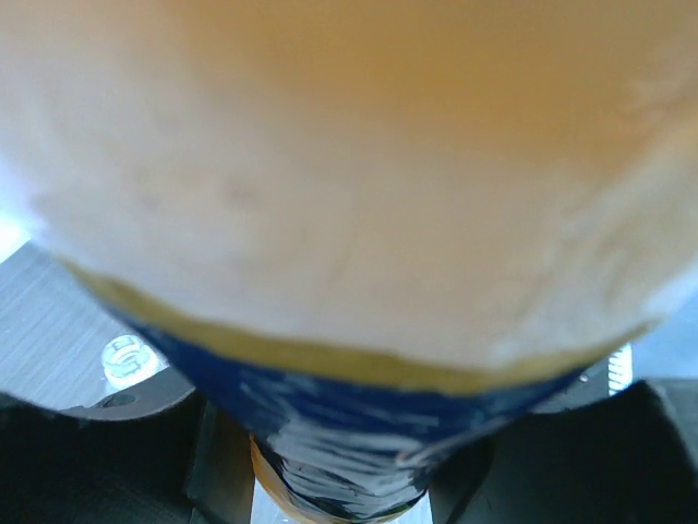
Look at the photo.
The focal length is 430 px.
Okay, how far behind the spot at 160,415 does the spot at 39,259 sit in centimetres? Round it. Number only.
=> 54
What is the distance between the spot at 4,260 and the spot at 39,259, measured point to point in centimetres? Round it. Number only.
=> 5
Checking: how far is the spot at 29,388 from my camera right now in centimetres? Round it. Number only.
=> 48
Of the spot at 4,260 and the spot at 520,480, which one is farther from the camera?
=> spot at 4,260
Where along the depth axis is the spot at 525,477, counting from the camera in centimetres? Round it. Number only.
=> 6
